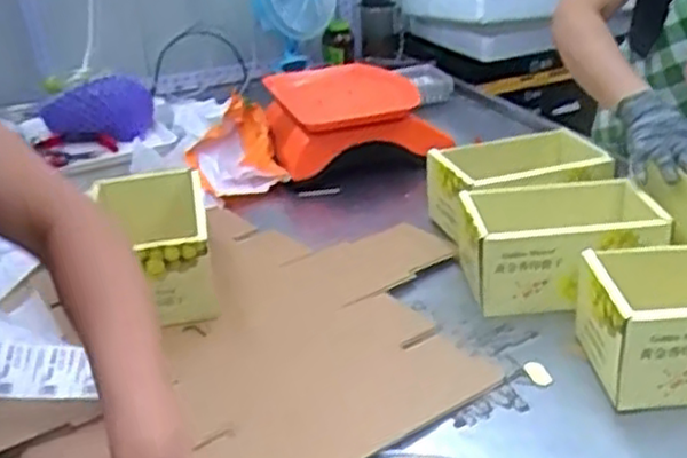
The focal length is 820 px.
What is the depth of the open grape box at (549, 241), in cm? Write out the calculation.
Edge pixels: (458, 251), (672, 234)
Real size ≈ 26.7 cm
Size in the image = sqrt((672 - 458)^2 + (251 - 234)^2) = 215 px
Distance = focal length * real size / size in the image = 820 * 26.7 / 215 = 101.8 cm
